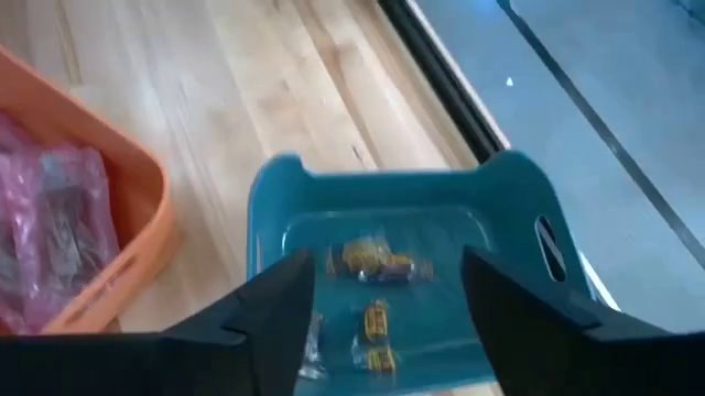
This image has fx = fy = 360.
### Looking from the camera, how much further away is the spot at pixel column 358, row 46 than the spot at pixel column 293, row 365 (cm)? Just the number.
29.6

### How far from the spot at pixel column 432, row 110 is the spot at pixel column 266, row 259 (cm)? Just the number.
22.3

### Nearer to camera: the spot at pixel column 82, row 318, or the spot at pixel column 359, row 69?
spot at pixel column 82, row 318

### how far away is the spot at pixel column 266, row 259 from the camera in this shot
Report lengths in cm. Just the number.
23.6

### What's the range from the camera to the spot at pixel column 614, row 15 (cm)? Just the number.
196.5

### How far is the spot at pixel column 432, row 110 from where the picture was taken (cm)? Just the number.
36.0

